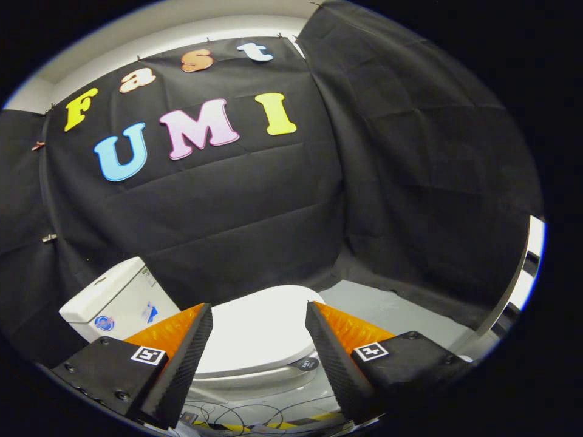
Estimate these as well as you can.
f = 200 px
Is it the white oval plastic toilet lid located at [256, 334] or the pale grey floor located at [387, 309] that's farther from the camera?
the pale grey floor
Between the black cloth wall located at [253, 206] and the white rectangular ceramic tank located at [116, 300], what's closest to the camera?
the white rectangular ceramic tank
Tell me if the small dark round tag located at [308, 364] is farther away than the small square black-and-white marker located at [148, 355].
yes
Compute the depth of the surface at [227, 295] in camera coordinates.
approx. 96.6cm
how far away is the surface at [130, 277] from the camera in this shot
approx. 36.6cm
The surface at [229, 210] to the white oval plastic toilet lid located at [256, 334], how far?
approx. 67.8cm
